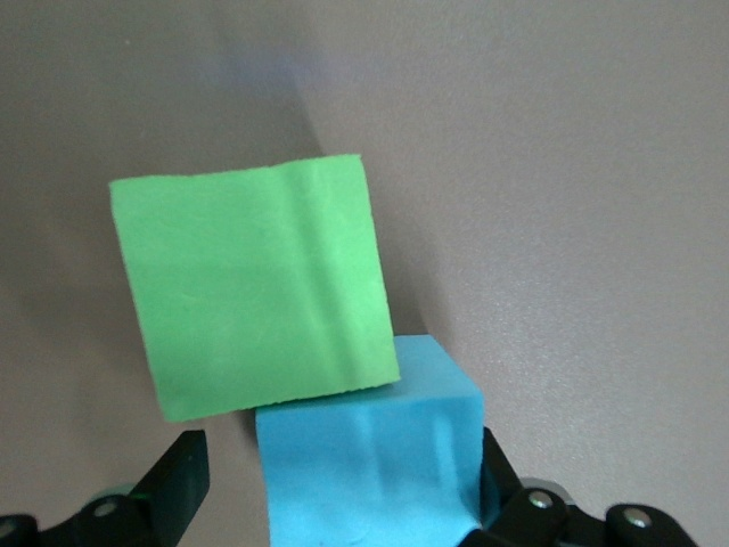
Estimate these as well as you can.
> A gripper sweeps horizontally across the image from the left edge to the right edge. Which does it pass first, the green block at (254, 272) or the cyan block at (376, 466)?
the green block
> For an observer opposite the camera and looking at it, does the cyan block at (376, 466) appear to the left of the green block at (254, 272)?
yes
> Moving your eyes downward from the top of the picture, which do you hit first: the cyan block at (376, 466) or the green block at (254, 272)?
the green block
